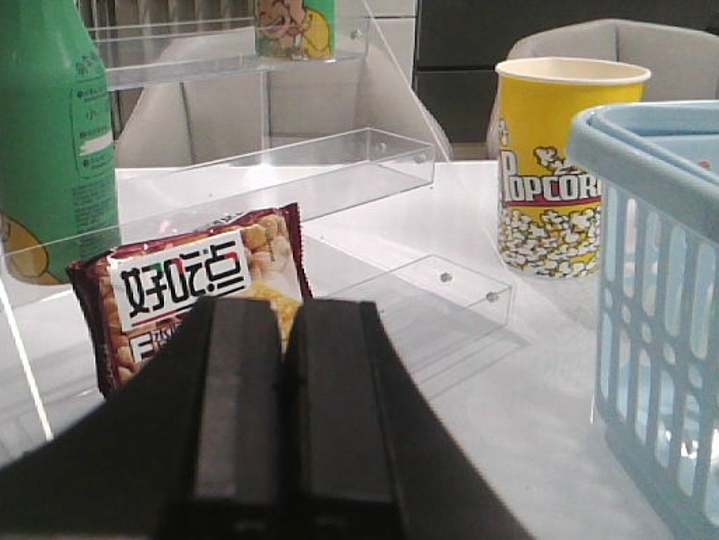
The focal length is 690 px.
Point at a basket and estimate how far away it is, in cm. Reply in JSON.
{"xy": [660, 156], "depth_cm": 29.9}
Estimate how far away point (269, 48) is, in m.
0.54
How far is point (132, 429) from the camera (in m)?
0.08
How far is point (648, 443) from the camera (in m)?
0.35
